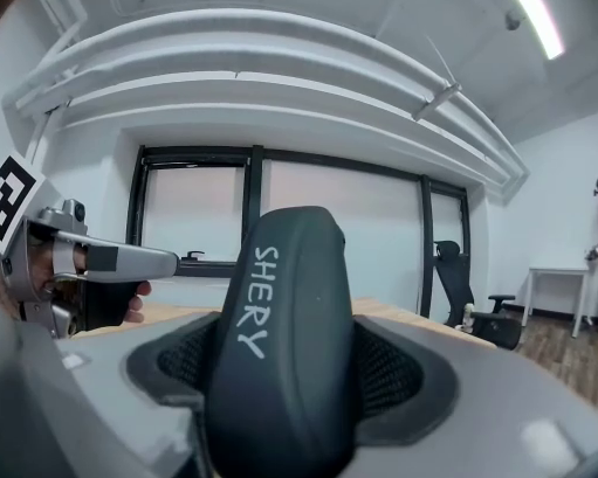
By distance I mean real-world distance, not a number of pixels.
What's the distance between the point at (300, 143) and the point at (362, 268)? about 4ft
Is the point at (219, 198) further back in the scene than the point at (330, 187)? nope
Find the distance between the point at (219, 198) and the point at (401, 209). about 5ft
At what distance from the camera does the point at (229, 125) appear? about 3ft
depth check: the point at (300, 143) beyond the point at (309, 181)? nope
